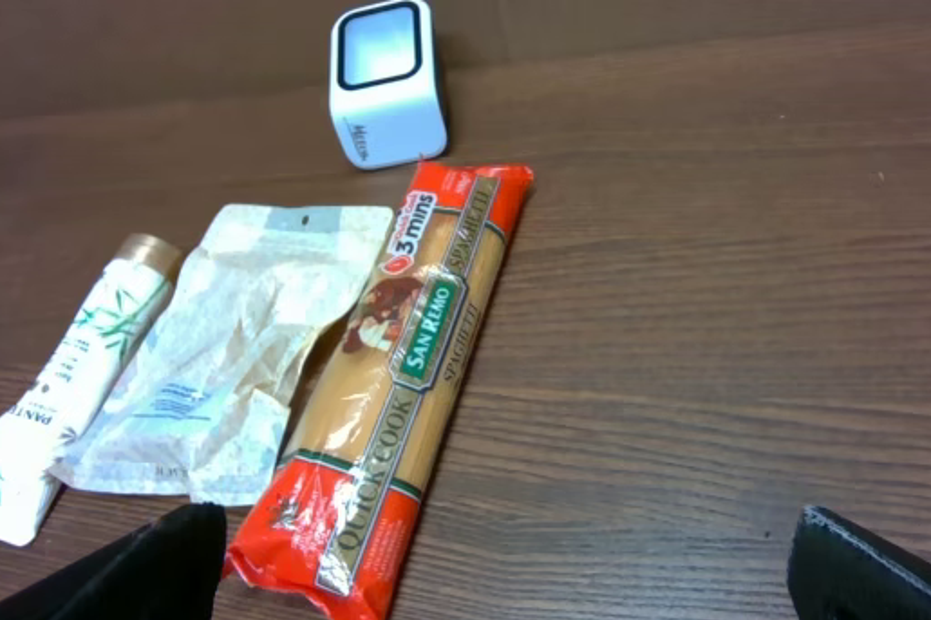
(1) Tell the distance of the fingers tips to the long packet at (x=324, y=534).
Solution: 197 millimetres
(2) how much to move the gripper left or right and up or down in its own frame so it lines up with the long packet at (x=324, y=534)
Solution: 82 millimetres left, 125 millimetres down
